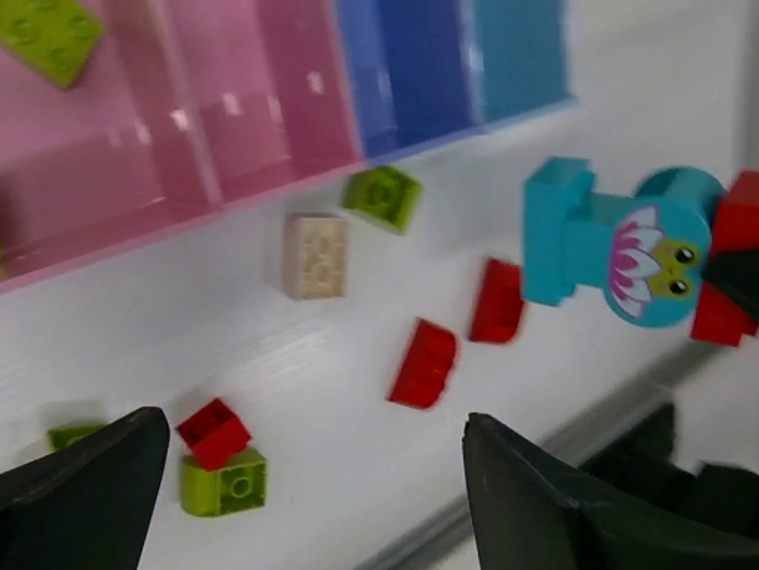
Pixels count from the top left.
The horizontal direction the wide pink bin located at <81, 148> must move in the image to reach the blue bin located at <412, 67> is right.
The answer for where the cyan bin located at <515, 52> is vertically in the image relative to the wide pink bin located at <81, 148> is up.
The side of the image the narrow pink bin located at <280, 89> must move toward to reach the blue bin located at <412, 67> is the right.
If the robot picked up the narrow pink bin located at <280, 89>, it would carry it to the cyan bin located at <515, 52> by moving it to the right in the frame.
